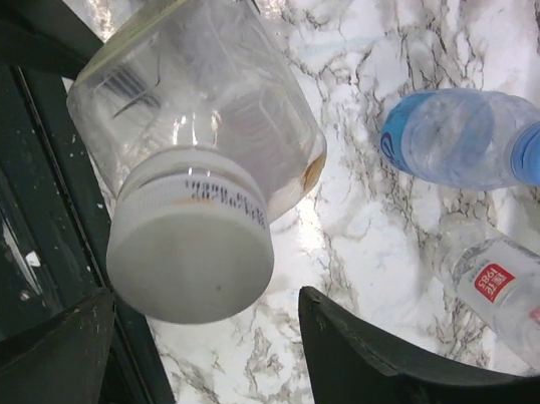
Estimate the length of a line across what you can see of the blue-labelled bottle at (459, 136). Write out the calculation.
Real span: about 6.3 cm
Edge pixels: (459, 88), (459, 187)
Span in pixels = 187 - 88 = 99 px
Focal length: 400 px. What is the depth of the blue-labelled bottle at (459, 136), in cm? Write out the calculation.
Distance from the camera = focal length * real span / span in pixels = 400 * 6.3 / 99 = 25.5 cm
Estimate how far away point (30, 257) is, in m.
0.388
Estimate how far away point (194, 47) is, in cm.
11.9
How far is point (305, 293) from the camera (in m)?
0.134
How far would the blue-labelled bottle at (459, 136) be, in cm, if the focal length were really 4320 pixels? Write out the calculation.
Distance from the camera = focal length * real span / span in pixels = 4320 * 6.3 / 99 = 274.9 cm
